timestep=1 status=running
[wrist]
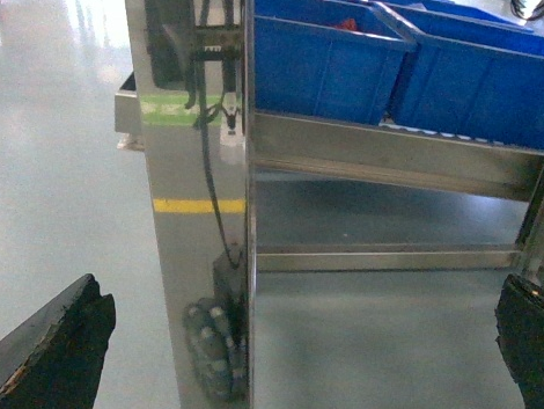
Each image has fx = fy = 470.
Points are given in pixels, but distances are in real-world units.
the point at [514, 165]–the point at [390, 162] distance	23 cm
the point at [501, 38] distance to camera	112 cm
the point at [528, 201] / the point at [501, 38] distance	45 cm
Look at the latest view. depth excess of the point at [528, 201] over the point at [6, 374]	85 cm
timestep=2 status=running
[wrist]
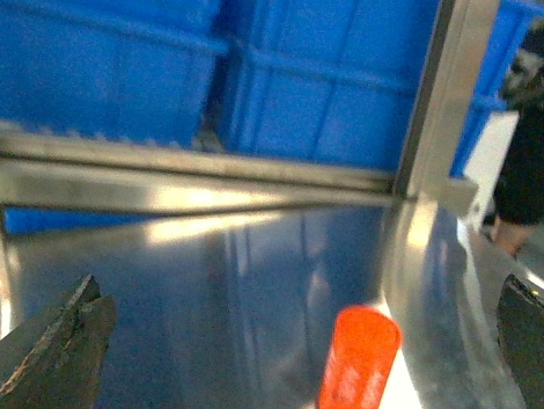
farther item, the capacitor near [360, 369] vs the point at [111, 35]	The point at [111, 35]
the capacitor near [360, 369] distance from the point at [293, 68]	45 cm
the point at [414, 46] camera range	70 cm
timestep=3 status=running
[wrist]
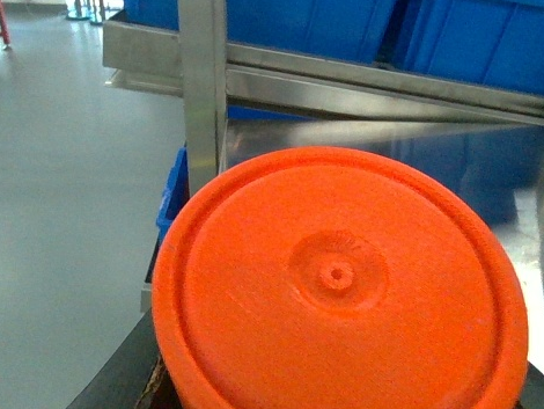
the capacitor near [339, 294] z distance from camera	7 cm
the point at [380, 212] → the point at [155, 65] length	71 cm
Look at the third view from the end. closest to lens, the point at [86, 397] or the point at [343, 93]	The point at [86, 397]
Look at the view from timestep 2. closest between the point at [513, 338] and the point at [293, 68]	The point at [513, 338]
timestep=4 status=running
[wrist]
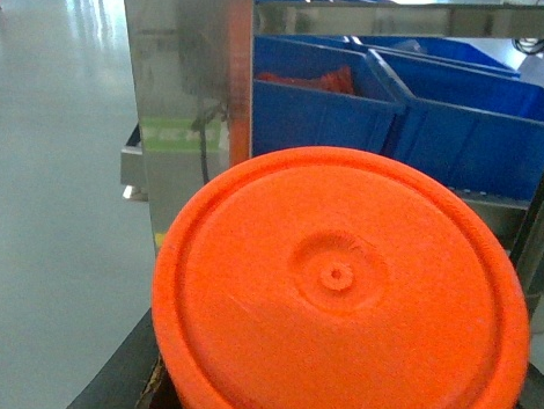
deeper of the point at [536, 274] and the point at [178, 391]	The point at [536, 274]
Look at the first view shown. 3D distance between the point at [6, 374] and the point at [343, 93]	82 cm
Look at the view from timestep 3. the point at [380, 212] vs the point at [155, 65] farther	The point at [155, 65]
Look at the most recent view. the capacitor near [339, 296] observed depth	6 cm
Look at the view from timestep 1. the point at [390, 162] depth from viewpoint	87 cm
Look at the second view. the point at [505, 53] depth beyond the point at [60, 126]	12 cm
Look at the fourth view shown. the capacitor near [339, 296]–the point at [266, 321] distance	1 cm
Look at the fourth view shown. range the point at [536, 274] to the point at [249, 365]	96 cm
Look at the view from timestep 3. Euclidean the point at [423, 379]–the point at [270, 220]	3 cm
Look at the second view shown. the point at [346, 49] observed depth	68 cm
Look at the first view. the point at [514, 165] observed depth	87 cm
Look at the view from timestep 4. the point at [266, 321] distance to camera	6 cm
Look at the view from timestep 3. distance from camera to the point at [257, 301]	7 cm
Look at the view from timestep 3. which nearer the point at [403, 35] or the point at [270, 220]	The point at [270, 220]
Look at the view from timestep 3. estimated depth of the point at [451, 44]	76 cm
